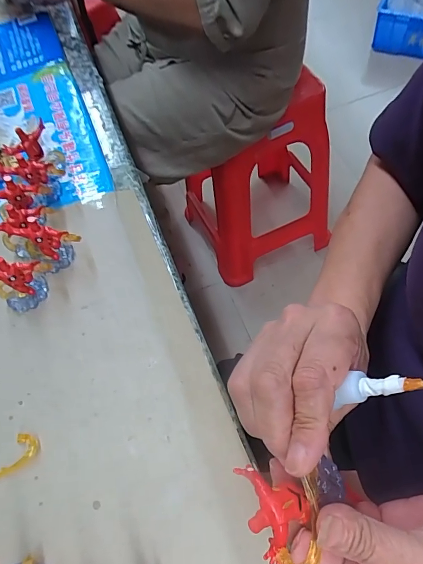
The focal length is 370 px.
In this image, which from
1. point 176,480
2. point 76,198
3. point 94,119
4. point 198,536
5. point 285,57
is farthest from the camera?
point 285,57

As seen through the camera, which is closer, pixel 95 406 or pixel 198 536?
pixel 198 536

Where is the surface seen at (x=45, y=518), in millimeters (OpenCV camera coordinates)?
(-122, 174, 251)

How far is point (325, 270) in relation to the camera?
0.315m

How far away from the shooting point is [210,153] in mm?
854

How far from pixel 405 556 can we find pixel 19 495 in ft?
0.874

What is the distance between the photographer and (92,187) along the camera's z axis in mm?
441

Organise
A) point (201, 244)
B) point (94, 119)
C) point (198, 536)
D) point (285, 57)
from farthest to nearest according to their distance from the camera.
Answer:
point (201, 244) → point (285, 57) → point (94, 119) → point (198, 536)

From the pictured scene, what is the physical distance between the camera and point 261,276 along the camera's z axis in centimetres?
121.9

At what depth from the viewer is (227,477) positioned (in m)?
0.249

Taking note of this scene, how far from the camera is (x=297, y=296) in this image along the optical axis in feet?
3.909

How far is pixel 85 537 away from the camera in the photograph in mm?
239

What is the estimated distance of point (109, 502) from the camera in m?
0.250

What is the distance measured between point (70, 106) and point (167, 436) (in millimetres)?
426

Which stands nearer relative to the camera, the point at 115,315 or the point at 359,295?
the point at 359,295

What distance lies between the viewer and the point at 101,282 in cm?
36.7

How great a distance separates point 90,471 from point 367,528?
0.672ft

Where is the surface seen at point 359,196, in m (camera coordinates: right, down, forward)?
(0.140, -0.075, 0.361)

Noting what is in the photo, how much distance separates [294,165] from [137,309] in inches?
43.18

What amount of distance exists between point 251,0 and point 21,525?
705 mm

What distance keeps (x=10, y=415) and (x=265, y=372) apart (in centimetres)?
23.7

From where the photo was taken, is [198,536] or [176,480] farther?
[176,480]

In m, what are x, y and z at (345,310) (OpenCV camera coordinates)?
(0.072, 0.017, 0.192)
